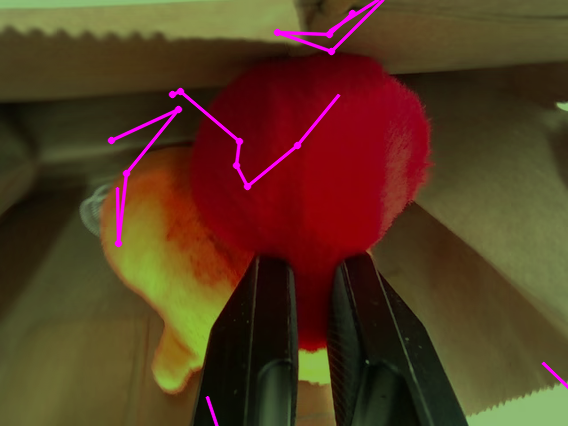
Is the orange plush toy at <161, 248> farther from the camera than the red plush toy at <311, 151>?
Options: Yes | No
Yes

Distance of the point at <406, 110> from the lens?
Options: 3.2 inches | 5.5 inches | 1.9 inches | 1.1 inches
3.2 inches

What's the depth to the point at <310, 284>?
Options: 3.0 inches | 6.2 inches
3.0 inches

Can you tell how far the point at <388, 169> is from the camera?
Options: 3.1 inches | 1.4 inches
3.1 inches

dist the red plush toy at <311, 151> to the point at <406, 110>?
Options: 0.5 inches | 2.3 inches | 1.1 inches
1.1 inches

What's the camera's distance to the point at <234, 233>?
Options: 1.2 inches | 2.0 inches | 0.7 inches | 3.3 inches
3.3 inches

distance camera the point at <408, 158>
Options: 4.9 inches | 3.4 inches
3.4 inches

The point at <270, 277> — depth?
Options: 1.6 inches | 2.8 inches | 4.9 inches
2.8 inches

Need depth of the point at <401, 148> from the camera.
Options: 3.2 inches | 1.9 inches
3.2 inches

